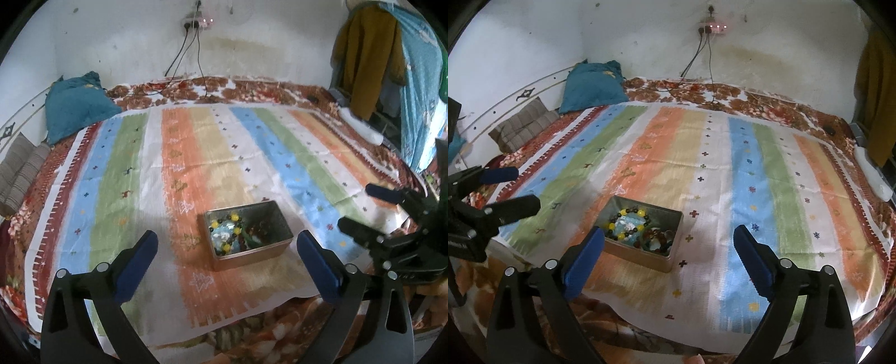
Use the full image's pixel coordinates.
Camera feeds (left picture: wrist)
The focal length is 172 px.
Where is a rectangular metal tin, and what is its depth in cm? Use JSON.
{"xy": [276, 249], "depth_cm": 27.4}
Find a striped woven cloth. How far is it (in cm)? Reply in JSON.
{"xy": [179, 156], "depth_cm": 48.6}
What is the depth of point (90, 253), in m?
0.246
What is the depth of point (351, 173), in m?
0.539
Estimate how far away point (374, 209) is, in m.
0.420
